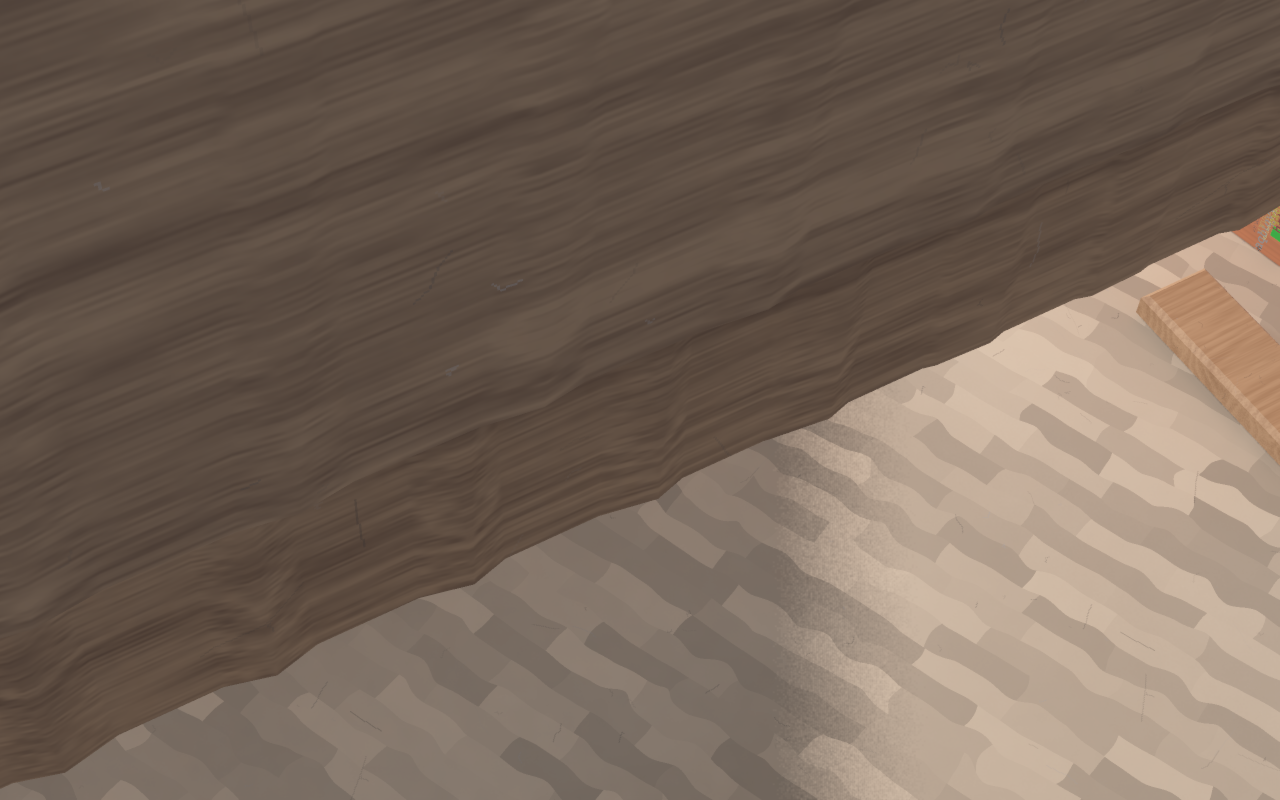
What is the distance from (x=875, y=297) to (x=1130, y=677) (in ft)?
0.668

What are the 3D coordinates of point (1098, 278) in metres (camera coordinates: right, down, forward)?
(0.130, -0.034, 0.610)

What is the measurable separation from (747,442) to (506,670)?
0.490 feet

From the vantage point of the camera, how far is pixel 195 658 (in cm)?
50.9

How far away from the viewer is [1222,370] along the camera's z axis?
75.6cm

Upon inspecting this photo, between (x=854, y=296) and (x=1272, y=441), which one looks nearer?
(x=854, y=296)

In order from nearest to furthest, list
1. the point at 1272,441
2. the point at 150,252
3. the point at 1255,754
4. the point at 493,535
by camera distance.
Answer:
the point at 150,252
the point at 493,535
the point at 1255,754
the point at 1272,441

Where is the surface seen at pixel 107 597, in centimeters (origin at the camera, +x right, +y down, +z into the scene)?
(-11.7, 4.3, 47.2)

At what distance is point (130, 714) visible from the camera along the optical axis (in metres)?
0.512

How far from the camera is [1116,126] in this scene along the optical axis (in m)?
0.483

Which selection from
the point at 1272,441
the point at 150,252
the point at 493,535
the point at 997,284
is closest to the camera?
the point at 150,252

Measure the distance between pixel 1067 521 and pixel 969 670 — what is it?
0.071 m

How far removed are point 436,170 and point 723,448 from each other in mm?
210

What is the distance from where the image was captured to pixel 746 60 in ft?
1.307

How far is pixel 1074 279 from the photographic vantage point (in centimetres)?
60.6

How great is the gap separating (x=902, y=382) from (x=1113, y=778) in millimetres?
165

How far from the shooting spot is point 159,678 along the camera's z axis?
50.7cm

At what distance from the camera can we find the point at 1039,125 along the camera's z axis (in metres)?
0.467

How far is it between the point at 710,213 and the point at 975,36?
6.4 centimetres

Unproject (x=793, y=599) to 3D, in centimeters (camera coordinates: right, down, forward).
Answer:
(5.0, 6.5, 70.4)

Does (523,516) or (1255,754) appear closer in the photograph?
(523,516)

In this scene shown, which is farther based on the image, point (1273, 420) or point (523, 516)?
point (1273, 420)

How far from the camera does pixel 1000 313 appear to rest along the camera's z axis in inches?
23.40
